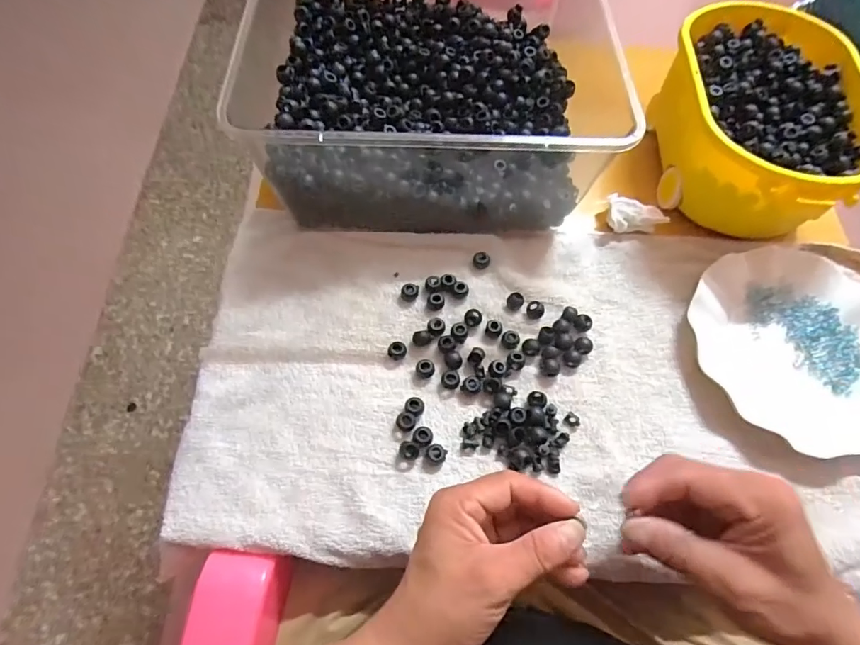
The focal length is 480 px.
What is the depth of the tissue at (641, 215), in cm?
46.7
